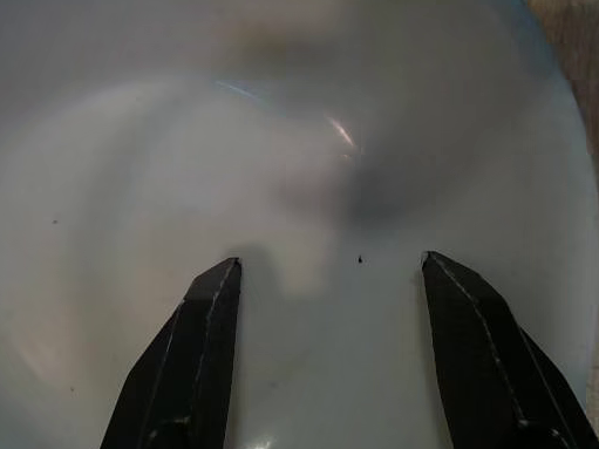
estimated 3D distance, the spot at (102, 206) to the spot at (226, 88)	4 cm
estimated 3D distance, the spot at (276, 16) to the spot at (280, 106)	2 cm
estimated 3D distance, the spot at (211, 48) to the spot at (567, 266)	10 cm
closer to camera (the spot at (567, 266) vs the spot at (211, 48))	The spot at (567, 266)
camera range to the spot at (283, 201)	12 cm
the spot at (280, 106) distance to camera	12 cm
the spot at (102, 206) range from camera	12 cm
